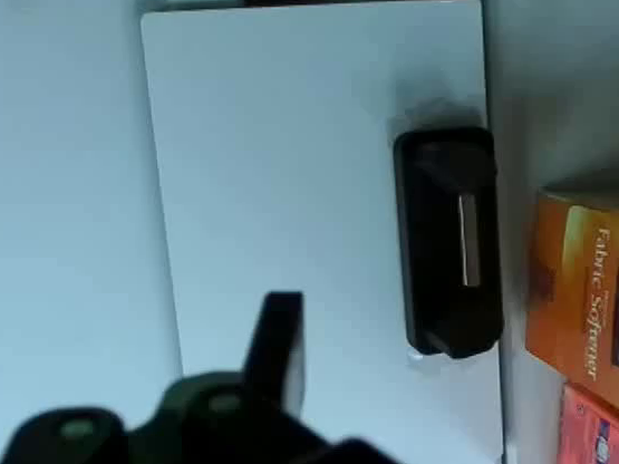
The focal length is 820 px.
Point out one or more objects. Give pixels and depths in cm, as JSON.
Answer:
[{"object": "black holder", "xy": [446, 241], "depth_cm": 49.1}, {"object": "softener box", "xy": [616, 310], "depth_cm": 43.2}]

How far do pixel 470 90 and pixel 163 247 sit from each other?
20.6cm

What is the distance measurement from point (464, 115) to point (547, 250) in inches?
3.88

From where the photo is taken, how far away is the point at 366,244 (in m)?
0.497

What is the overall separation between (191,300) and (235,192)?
2.68 inches

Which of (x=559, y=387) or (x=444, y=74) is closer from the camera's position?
(x=444, y=74)

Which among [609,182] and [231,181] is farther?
[609,182]

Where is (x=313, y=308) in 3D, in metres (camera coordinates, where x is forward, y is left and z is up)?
(0.496, -0.003, -0.046)

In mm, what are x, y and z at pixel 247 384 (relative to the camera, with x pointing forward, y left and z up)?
(123, 9, -23)

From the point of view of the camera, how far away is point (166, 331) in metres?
0.484

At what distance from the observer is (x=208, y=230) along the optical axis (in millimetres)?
475

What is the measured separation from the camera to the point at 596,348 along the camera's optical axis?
451mm

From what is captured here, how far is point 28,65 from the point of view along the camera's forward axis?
443 millimetres

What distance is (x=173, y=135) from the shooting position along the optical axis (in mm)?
461

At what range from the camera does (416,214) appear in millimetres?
486

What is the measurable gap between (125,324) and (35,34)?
165mm

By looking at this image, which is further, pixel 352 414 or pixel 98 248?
pixel 352 414

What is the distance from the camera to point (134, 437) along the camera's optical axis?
0.116m
